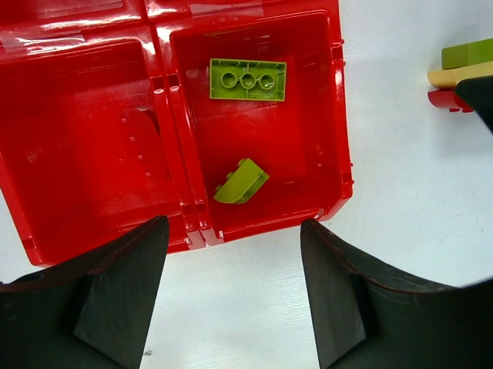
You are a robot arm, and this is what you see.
<question>distance gripper fingertips→the lime-green lego at pixel <236, 80>?</question>
<answer>It's 143 millimeters.</answer>
